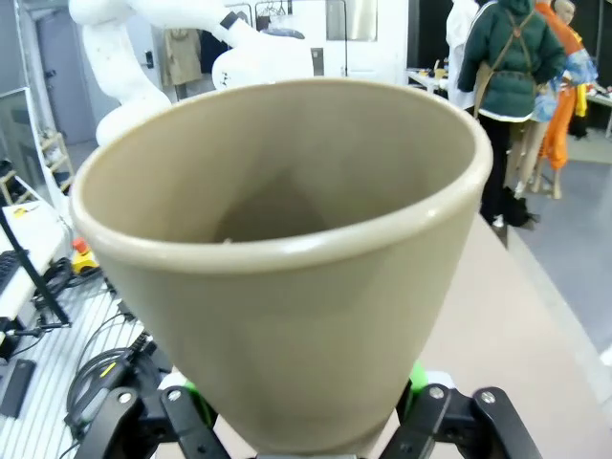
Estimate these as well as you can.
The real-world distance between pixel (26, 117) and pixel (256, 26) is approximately 3.37 metres.
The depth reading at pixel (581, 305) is 1.52 metres.
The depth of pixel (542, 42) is 1.34 metres.
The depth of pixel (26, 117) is 0.61 metres.
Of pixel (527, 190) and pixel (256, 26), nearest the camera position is pixel (527, 190).
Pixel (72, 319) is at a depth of 0.68 metres.
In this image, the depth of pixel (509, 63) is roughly 1.42 metres.
